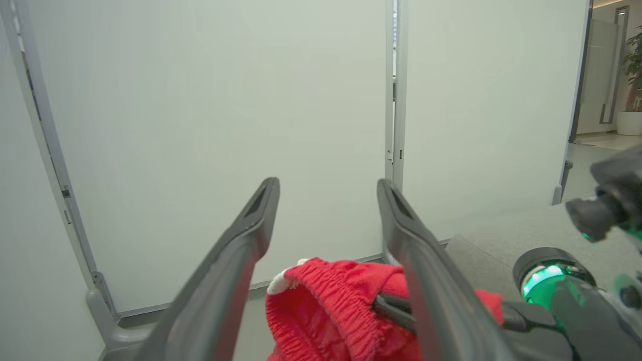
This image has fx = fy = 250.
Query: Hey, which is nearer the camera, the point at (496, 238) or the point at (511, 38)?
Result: The point at (496, 238)
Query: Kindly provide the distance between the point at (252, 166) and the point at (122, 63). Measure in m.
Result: About 0.422 m
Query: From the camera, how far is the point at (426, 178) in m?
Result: About 0.976 m
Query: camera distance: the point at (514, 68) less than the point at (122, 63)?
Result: Nope
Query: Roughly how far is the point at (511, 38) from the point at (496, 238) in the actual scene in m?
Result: About 0.855 m
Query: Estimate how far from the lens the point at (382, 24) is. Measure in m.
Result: About 0.790 m
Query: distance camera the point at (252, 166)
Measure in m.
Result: About 0.766 m
